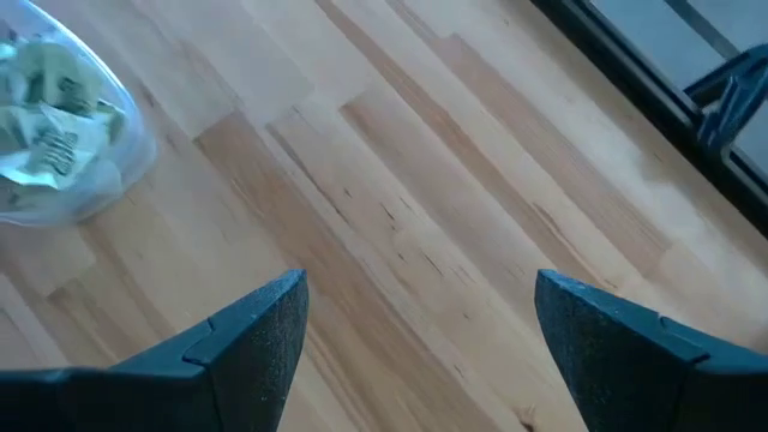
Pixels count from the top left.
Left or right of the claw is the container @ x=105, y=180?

left

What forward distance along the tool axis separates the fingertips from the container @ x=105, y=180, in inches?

approximately 5.0 inches

